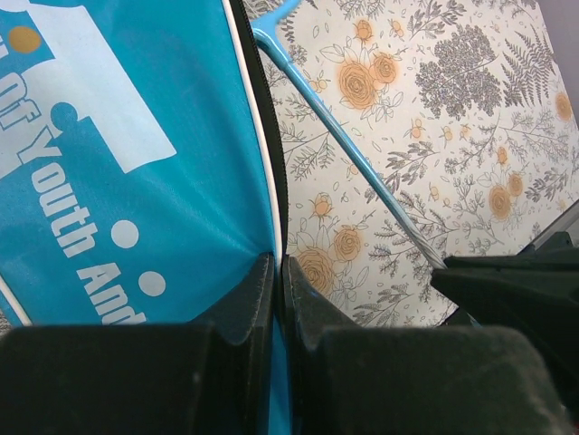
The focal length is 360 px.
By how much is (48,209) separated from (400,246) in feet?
0.89

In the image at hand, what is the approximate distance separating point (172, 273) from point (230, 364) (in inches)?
4.09

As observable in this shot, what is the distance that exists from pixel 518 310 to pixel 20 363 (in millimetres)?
195

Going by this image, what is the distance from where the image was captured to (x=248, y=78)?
0.14m

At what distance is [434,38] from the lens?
37.0cm

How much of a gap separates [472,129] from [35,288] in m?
0.41

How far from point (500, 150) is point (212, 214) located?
395 mm

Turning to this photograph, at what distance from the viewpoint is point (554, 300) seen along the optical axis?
0.15 m

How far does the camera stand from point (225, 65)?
13.7 centimetres

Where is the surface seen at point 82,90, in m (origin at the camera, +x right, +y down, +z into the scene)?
(-0.077, -0.050, 0.135)

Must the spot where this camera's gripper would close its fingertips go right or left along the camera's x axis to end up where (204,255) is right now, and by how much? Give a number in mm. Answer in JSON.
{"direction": "left", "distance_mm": 29}

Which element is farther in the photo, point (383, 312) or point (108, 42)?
point (383, 312)

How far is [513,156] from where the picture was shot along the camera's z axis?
16.43 inches

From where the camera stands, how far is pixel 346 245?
0.29 m

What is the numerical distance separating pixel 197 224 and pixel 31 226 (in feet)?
0.21

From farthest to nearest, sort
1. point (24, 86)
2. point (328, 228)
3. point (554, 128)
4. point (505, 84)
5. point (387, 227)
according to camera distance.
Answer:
point (554, 128), point (505, 84), point (387, 227), point (328, 228), point (24, 86)

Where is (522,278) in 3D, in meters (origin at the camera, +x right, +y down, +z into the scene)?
(0.112, 0.027, 0.163)

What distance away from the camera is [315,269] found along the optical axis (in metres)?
0.28

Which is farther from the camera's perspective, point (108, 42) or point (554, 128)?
point (554, 128)

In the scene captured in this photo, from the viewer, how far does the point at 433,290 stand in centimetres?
33.5

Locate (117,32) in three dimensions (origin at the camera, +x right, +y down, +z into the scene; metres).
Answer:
(-0.065, -0.073, 0.137)

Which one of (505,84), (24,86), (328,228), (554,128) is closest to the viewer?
(24,86)

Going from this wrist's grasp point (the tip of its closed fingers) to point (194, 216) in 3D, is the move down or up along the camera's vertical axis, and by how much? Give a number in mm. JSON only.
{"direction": "up", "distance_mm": 20}

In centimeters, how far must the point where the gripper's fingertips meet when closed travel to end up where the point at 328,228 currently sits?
14.3

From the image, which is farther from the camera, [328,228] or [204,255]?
[328,228]

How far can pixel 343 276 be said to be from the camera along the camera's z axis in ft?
0.95

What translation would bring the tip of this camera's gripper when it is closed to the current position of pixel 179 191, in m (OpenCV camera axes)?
(-0.039, -0.029, -0.011)
